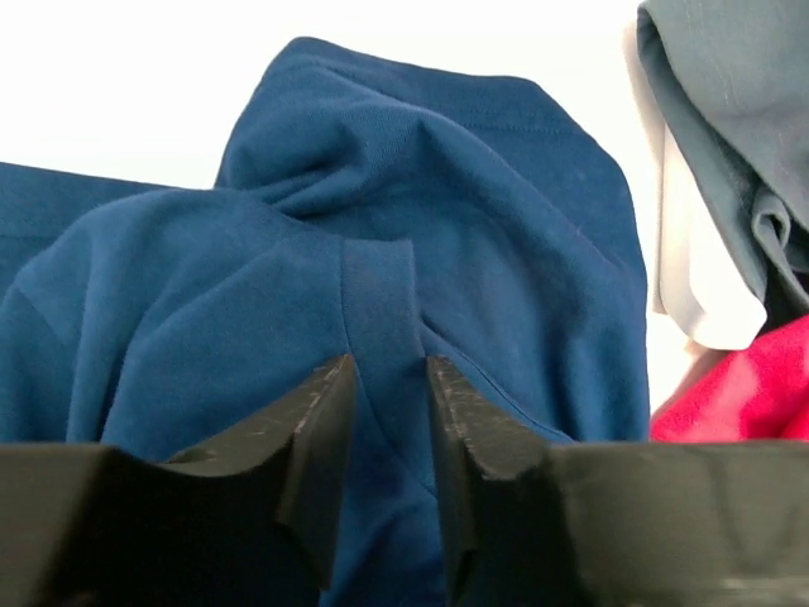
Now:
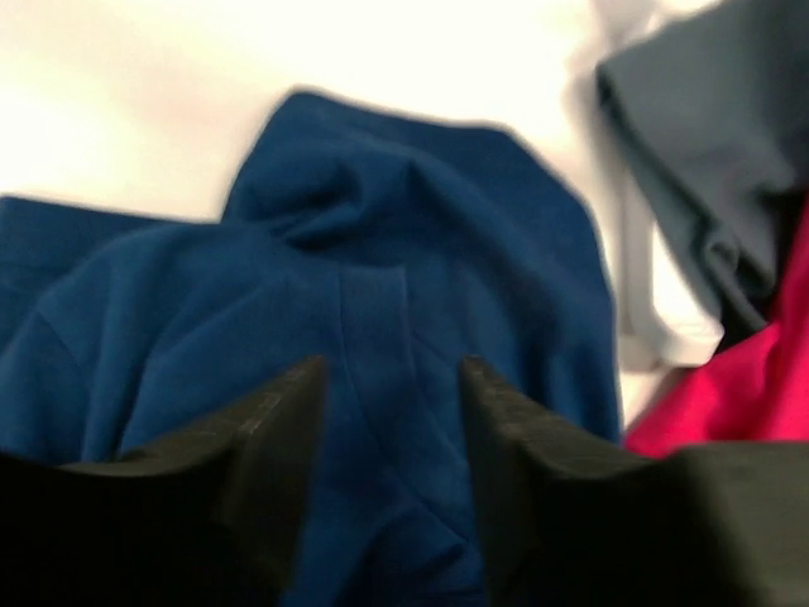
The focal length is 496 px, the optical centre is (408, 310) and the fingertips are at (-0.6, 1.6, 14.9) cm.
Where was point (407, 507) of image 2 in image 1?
[411, 500]
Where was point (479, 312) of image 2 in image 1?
[494, 290]
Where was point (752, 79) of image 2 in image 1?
out of view
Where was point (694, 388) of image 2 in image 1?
[730, 374]
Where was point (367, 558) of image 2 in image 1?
[368, 552]
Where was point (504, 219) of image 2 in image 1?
[524, 187]
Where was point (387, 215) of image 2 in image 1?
[394, 181]
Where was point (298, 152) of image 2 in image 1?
[295, 110]
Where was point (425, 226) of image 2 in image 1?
[436, 196]
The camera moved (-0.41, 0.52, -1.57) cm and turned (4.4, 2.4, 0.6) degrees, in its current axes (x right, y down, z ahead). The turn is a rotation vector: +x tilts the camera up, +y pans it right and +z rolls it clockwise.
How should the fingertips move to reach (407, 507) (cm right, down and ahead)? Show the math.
Same point in image 1: (411, 500)
Lens distortion: small
Corrected for the turn = (411, 500) rotated by (-4.4, -2.4, -0.6) degrees = (392, 545)
Shift in y = 545 - 507 = 38 px
Pixels from centre = 545 - 310 = 235 px
Depth = (focal length × move down - pixels from centre × move ahead) / shift = (496 × 0.52 - 235 × (-1.57)) / 38 = (257.92 - (-368.95)) / 38 = 626.87 / 38 = 16.5 cm
Right of the camera = (x - centre x) × depth / focal length = (407 - 408) × 16.5 / 496 = 0.0 cm
Down from the camera = (y - centre y) × depth / focal length = (507 - 310) × 16.5 / 496 = 6.6 cm
From the fingertips = (right, down, depth) - fingertips = (0.0, 6.6, 16.5) - (-0.6, 1.6, 14.9) = (0.6, 5.0, 1.6) cm
Is that point where the fingertips would close? no
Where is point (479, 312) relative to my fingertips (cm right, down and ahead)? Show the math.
Same point in image 1: (494, 290)
Lens distortion: small
Corrected for the turn = (494, 290) rotated by (-4.4, -2.4, -0.6) degrees = (473, 327)
Shift in y = 327 - 312 = 15 px
Pixels from centre = 327 - 310 = 17 px
Depth = (focal length × move down - pixels from centre × move ahead) / shift = (496 × 0.52 - 17 × (-1.57)) / 15 = (257.92 - (-26.69)) / 15 = 284.61 / 15 = 19.0 cm
Right of the camera = (x - centre x) × depth / focal length = (479 - 408) × 19.0 / 496 = 2.7 cm
Down from the camera = (y - centre y) × depth / focal length = (312 - 310) × 19.0 / 496 = 0.1 cm
From the fingertips = (right, down, depth) - fingertips = (2.7, 0.1, 19.0) - (-0.6, 1.6, 14.9) = (3.3, -1.5, 4.1) cm
Is that point where the fingertips would close? no
